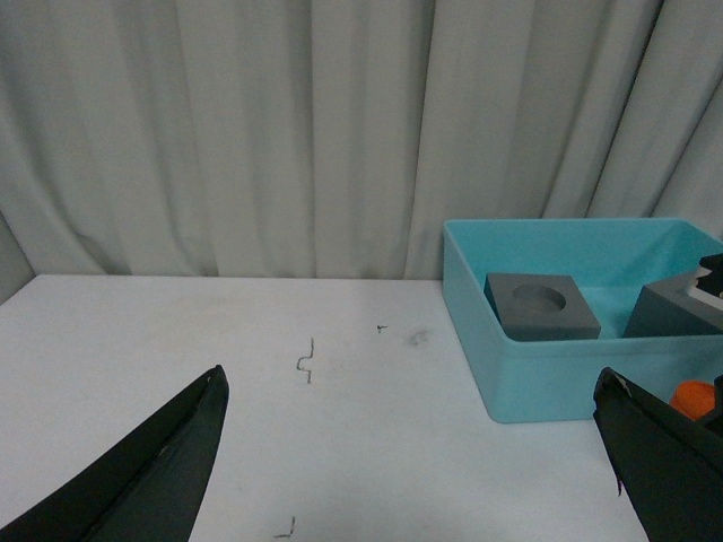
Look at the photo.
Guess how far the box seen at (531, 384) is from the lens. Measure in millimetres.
Roughly 375 mm from the viewpoint.

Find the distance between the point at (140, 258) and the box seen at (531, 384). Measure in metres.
That's roughly 0.502 m.

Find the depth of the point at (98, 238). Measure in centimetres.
59.0 cm or so.

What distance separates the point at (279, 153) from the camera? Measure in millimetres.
Around 512 mm.

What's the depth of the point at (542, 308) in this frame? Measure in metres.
It's 0.437 m away.

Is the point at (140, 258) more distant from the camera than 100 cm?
no

